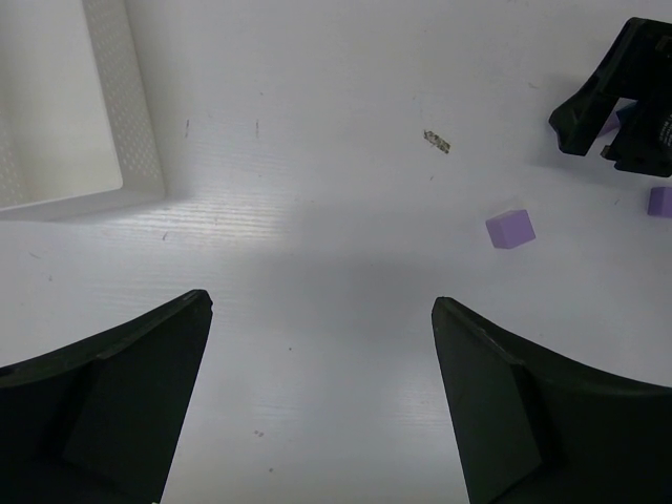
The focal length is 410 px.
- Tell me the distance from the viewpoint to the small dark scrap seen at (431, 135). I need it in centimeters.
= 40.5
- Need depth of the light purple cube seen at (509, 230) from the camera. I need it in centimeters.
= 38.7
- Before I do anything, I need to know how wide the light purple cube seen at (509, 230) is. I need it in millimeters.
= 39
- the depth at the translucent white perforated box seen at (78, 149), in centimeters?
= 37.1
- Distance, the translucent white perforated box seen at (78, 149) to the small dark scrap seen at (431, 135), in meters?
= 0.330
